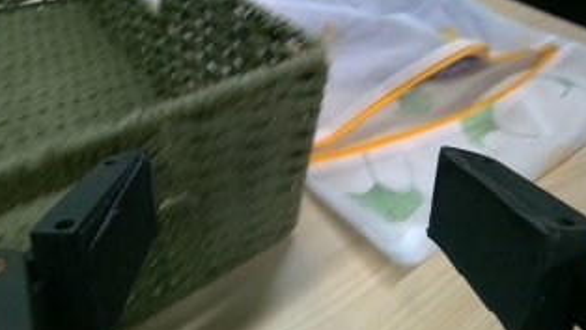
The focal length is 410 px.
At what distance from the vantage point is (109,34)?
14.00 inches

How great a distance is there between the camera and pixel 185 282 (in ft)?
0.646

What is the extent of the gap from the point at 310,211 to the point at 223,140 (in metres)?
0.120

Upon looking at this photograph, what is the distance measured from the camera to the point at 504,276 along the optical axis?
3.20 inches

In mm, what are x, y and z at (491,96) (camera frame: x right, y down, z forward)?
(178, -63, 381)

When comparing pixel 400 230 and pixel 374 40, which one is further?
pixel 374 40

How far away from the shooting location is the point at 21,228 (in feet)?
0.320

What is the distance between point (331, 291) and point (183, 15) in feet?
0.590

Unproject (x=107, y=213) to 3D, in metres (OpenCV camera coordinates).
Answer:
(-0.033, 0.009, 0.070)

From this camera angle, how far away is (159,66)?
0.291 m

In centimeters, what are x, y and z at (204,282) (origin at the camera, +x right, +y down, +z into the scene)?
(-4.6, 6.1, 20.9)

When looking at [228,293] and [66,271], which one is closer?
[66,271]

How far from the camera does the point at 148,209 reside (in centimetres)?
8.9

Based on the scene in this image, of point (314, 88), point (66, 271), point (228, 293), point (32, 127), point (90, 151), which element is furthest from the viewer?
point (32, 127)

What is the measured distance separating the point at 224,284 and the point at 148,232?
0.135 metres

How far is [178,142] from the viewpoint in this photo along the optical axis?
135mm

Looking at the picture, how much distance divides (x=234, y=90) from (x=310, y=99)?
0.142 feet

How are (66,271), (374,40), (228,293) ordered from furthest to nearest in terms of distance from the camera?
1. (374,40)
2. (228,293)
3. (66,271)

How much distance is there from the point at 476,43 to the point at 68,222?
0.344 m

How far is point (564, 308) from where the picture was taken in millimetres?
75

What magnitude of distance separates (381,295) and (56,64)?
0.310 m

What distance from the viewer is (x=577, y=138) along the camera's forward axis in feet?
1.154
